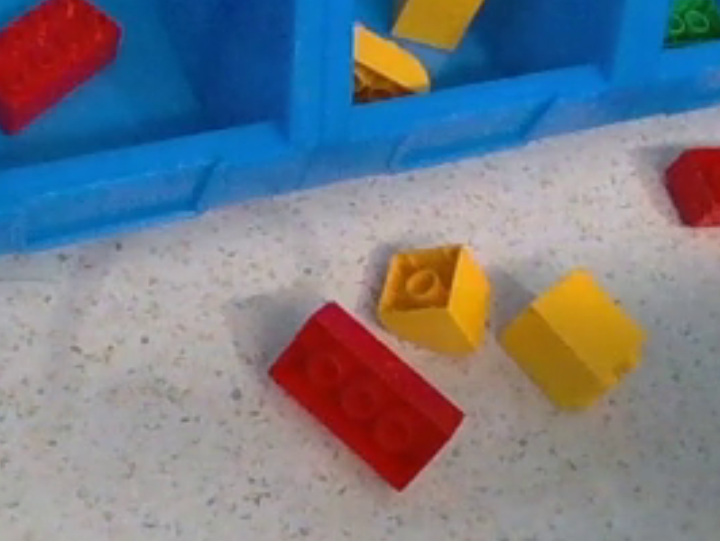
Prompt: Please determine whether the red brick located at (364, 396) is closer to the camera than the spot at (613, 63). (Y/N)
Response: Y

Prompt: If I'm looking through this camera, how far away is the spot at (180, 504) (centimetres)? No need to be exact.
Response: 36

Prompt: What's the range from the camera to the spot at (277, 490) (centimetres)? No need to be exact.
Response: 37

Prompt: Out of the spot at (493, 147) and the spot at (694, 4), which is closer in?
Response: spot at (493, 147)

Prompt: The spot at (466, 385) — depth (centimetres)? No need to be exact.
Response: 42

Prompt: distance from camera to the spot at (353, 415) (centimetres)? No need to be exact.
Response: 38

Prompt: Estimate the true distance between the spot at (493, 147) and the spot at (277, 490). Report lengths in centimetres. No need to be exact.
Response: 18

